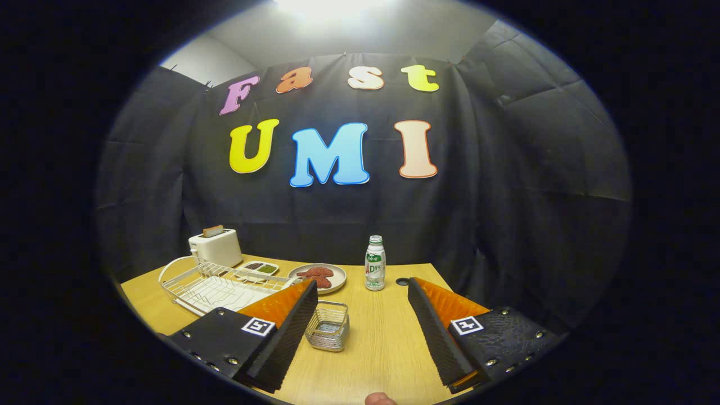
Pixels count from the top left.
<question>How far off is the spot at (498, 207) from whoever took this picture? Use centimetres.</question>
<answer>Around 60.1 cm</answer>
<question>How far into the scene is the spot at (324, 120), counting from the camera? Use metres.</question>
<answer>Around 0.711 m</answer>
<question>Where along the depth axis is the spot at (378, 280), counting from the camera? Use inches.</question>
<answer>Around 20.0 in</answer>
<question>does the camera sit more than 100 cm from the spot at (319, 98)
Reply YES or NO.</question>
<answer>NO</answer>
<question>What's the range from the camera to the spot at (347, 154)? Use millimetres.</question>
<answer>Around 720 mm</answer>
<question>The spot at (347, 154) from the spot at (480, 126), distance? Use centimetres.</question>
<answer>Around 63.1 cm</answer>
